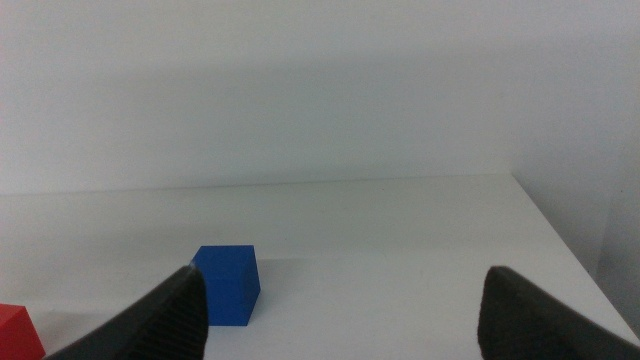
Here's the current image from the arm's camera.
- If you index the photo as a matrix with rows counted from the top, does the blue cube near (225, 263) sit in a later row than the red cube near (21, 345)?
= no
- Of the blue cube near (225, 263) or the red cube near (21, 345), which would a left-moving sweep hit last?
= the red cube
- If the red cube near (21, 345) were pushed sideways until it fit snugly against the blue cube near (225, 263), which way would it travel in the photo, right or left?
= right
